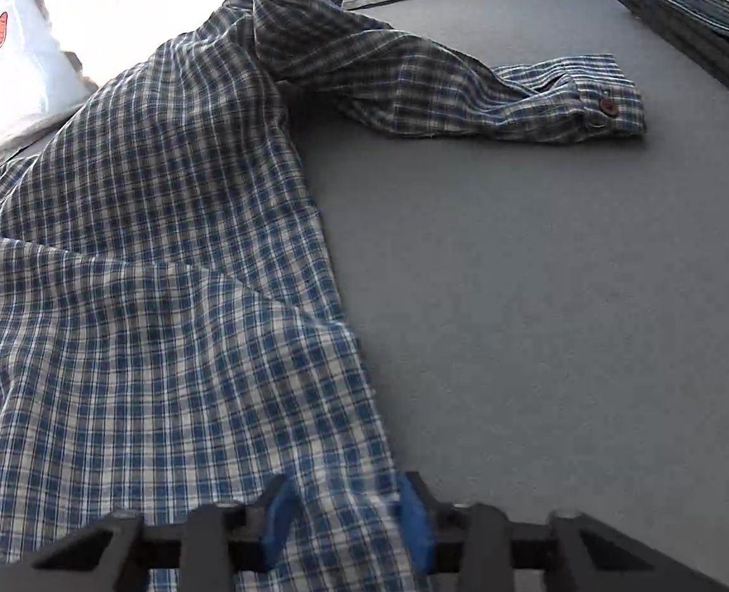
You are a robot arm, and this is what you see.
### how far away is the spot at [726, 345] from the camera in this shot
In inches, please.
6.6 in

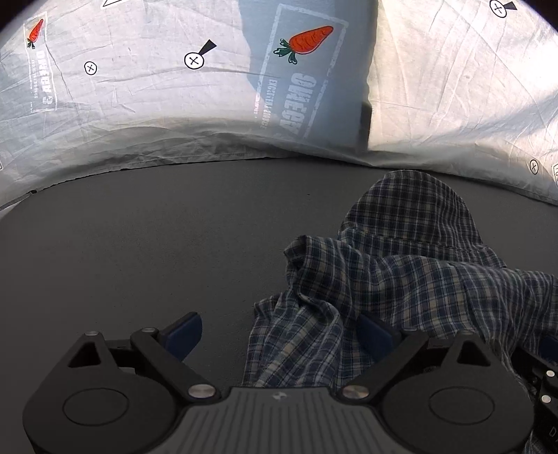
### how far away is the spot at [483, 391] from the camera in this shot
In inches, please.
1.8 in

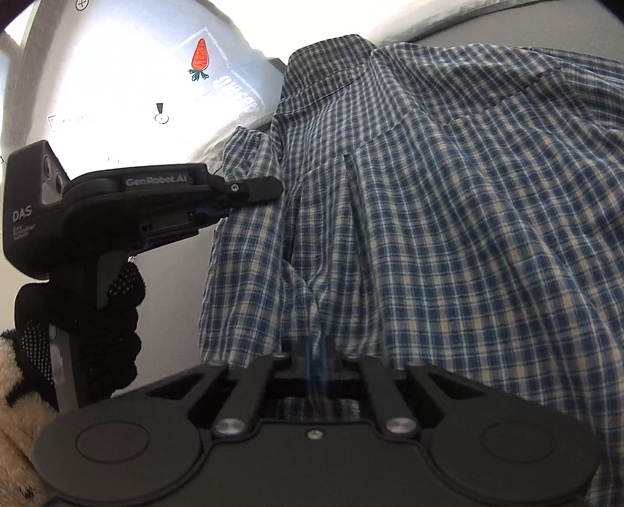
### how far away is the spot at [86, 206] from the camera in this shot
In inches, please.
3.7 in

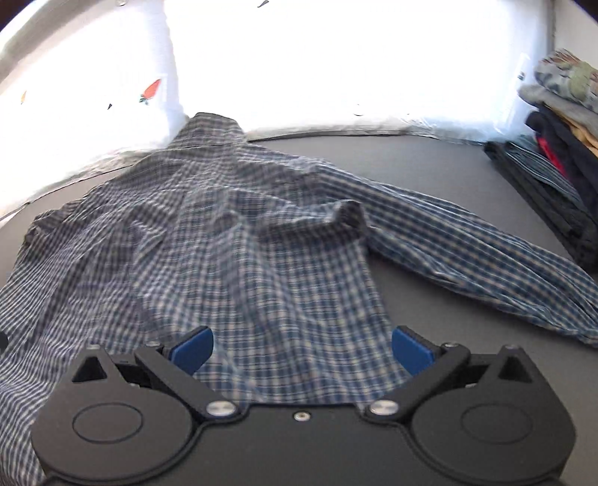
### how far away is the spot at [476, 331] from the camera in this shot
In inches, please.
8.0 in

